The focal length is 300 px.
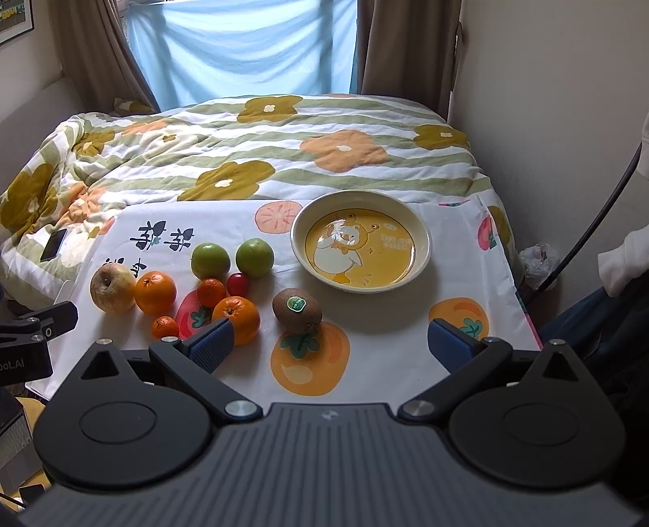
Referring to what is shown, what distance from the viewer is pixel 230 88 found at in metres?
1.452

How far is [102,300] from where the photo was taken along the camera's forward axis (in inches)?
12.49

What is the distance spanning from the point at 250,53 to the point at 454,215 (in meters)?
1.426

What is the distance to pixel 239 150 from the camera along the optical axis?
973 millimetres

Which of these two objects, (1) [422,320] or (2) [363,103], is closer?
(1) [422,320]

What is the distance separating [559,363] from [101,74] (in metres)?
2.048

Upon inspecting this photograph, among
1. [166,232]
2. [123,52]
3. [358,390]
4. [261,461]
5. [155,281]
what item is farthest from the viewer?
[123,52]

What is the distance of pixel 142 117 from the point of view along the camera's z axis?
1.205 meters

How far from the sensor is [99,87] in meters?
1.203

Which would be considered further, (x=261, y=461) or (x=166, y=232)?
(x=166, y=232)

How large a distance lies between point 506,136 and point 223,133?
1.083 meters

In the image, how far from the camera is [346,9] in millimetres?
1180

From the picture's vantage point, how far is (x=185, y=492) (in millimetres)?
32

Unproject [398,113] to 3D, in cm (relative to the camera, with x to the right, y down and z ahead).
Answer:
(29.9, -57.5, 115.6)

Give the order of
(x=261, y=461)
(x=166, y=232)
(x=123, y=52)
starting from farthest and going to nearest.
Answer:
(x=123, y=52), (x=166, y=232), (x=261, y=461)

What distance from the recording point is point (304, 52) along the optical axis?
53.21 inches

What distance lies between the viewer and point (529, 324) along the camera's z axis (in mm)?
300

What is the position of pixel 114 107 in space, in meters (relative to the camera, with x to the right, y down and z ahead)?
(-1.276, -0.859, 1.332)

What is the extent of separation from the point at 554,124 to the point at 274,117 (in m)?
1.021

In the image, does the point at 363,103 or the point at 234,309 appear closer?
the point at 234,309

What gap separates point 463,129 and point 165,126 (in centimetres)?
133.5

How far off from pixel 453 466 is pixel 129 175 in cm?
119.7

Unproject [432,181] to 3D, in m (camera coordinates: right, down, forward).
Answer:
(0.310, -0.203, 0.840)
